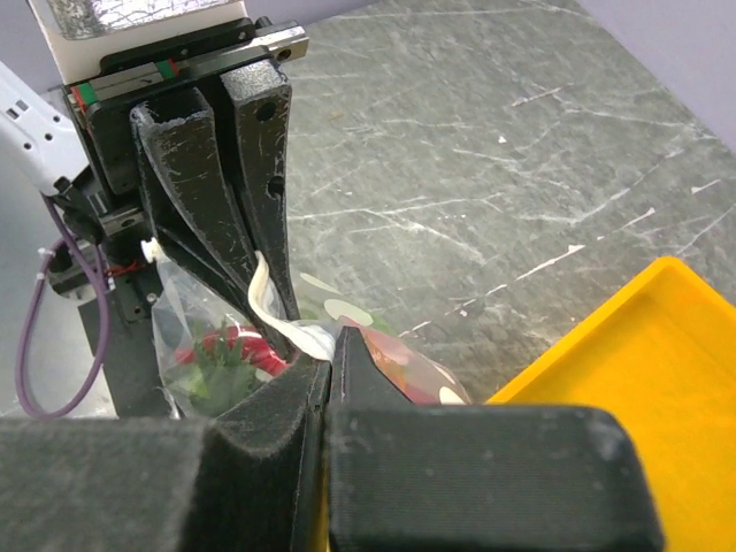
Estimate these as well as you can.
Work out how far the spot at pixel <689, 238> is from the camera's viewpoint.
Relative to the camera, the spot at pixel <689, 238> sits at a depth of 60.8 cm.
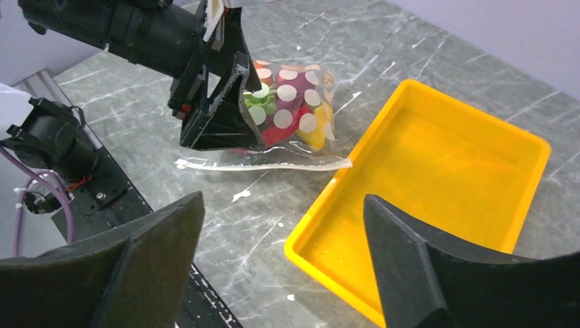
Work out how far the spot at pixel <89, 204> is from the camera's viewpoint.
Relative to the camera, the spot at pixel <89, 204> sits at a depth of 48.3 cm.
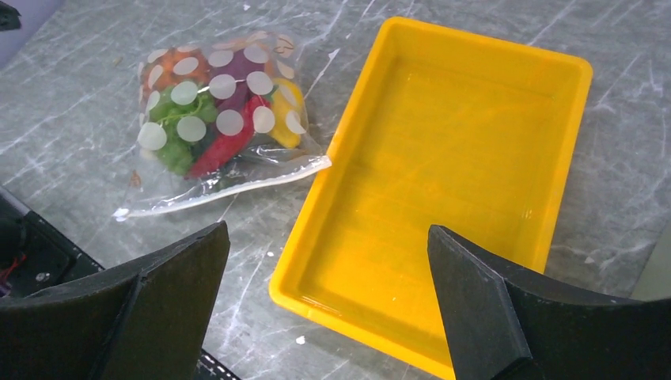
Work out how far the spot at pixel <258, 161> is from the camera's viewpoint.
Relative to the camera, the spot at pixel <258, 161> sits at a depth of 39.5 cm.
